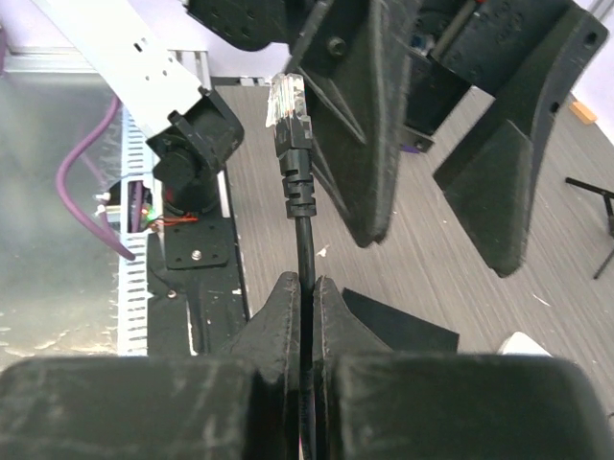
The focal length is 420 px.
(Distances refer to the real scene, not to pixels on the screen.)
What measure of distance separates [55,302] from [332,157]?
387 mm

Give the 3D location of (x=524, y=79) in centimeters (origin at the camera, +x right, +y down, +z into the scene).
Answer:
(10.2, -7.1, 19.1)

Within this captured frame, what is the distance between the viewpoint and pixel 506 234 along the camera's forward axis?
0.592 feet

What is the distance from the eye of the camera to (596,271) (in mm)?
572

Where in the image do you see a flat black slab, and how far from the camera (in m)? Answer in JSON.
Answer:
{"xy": [400, 331], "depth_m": 0.444}

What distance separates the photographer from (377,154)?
0.141 metres

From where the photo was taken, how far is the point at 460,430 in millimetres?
30

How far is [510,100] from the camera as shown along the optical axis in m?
0.195

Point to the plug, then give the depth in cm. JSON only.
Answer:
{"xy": [285, 95], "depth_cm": 13.0}

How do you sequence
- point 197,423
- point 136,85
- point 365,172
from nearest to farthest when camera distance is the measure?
1. point 197,423
2. point 365,172
3. point 136,85

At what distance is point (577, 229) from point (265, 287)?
18.89 inches

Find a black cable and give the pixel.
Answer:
[302, 240]

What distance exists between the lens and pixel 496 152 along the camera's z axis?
19.4cm

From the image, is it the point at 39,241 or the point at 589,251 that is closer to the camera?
the point at 39,241

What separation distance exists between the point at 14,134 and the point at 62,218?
155 mm

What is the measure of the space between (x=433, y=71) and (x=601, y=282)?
1.717 ft

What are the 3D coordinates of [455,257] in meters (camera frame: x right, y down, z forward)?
(0.198, 0.037, 0.546)

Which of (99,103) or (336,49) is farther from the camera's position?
(99,103)

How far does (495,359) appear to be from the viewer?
0.111 feet

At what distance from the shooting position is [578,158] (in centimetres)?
71.2
